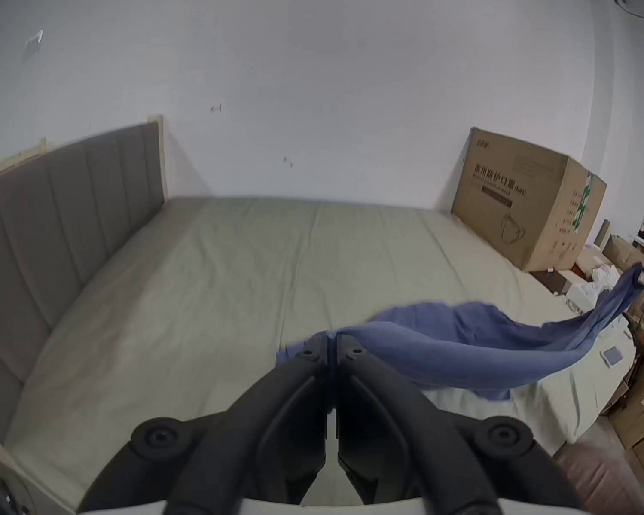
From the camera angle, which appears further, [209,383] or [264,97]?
[264,97]

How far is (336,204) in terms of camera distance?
43.01 inches

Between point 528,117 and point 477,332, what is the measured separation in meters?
1.439

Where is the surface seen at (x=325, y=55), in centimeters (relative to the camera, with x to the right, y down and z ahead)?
(0.7, -82.3, 77.2)

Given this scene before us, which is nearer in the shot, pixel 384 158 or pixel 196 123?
pixel 196 123

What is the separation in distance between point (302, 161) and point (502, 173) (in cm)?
92.4

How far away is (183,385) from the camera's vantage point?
0.340 m

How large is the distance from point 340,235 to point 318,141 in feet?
1.508

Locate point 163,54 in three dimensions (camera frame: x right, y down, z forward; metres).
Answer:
(-0.692, -0.842, 0.647)

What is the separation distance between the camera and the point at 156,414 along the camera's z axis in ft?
0.924

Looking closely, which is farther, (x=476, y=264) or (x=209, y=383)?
(x=476, y=264)

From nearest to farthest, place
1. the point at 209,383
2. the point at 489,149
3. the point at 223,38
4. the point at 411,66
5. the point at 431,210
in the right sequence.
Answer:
the point at 209,383 < the point at 223,38 < the point at 411,66 < the point at 489,149 < the point at 431,210

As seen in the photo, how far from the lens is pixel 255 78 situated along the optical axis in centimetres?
79.5

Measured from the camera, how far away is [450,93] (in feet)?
2.930

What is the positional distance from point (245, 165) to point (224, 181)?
0.416 feet

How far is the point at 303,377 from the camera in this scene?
81 mm

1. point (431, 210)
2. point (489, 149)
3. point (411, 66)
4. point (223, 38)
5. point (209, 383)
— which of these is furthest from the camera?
point (431, 210)

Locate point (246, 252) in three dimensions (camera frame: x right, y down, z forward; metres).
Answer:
(-0.218, -0.012, 0.685)

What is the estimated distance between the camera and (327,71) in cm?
81.2

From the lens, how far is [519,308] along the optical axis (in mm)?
582

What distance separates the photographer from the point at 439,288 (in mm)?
638

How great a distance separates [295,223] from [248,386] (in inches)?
24.22

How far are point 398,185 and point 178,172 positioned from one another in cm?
106.7
